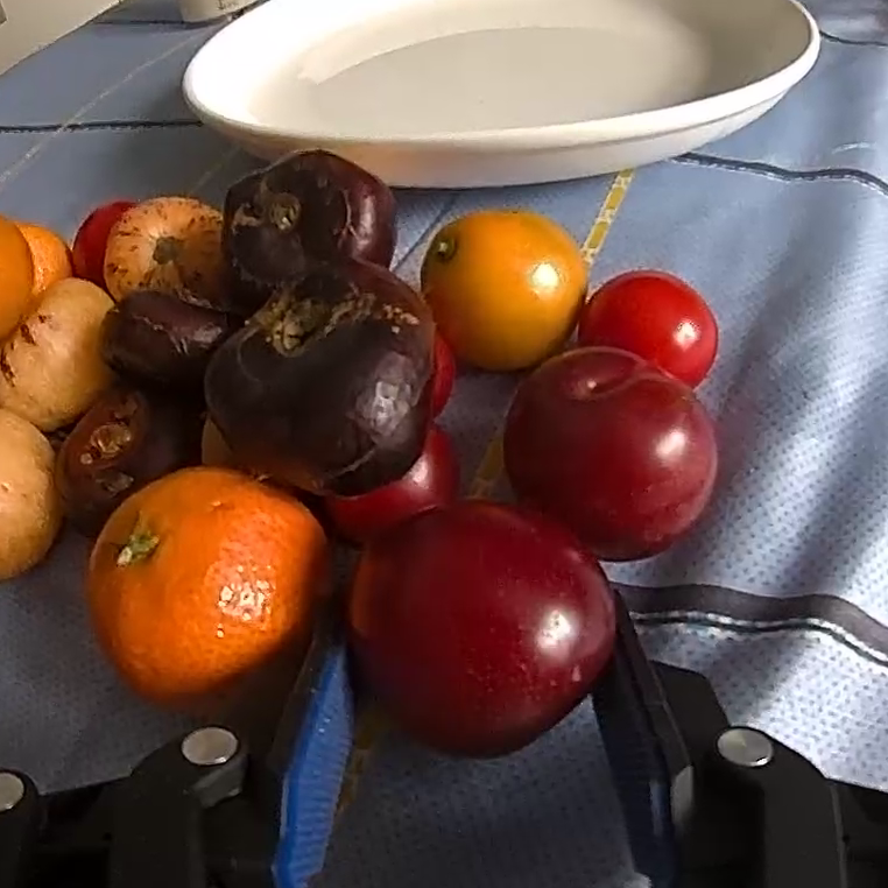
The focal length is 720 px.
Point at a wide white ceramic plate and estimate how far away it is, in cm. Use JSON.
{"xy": [507, 60], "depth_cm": 28.7}
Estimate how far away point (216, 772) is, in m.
0.071
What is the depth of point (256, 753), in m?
0.078
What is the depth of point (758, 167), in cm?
22.1
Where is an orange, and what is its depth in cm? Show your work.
Pixel: (500, 275)
Endpoints: (504, 211), (504, 370)
Apparent size = 370 - 211 = 159 px
Physical size ≈ 3.5 cm
Distance = focal length × physical size / apparent size = 720 × 3.5 / 159 = 15.8 cm
